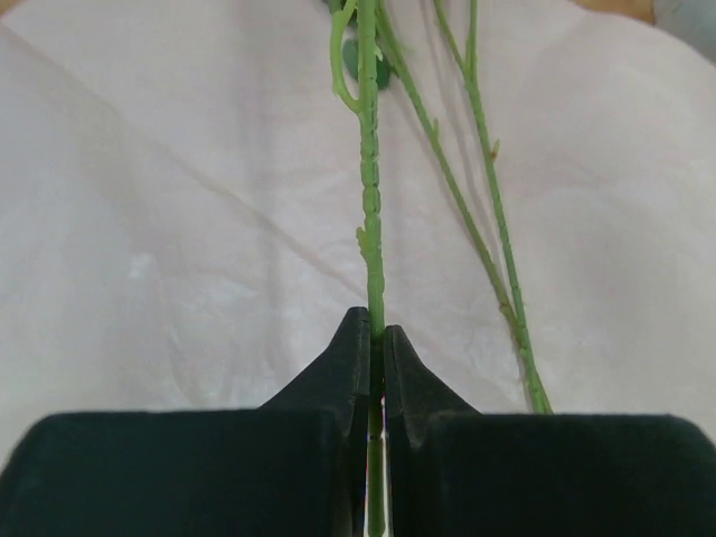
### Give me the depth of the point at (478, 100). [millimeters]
Approx. 305 millimeters

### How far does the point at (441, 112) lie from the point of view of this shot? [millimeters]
Approx. 321 millimeters

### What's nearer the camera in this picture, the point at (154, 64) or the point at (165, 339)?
The point at (165, 339)

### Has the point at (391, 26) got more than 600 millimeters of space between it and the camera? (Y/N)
N

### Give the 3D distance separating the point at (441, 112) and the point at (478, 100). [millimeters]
Approx. 27 millimeters

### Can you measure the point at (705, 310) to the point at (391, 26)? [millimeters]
Approx. 279 millimeters

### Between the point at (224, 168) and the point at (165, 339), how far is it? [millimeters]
Approx. 107 millimeters

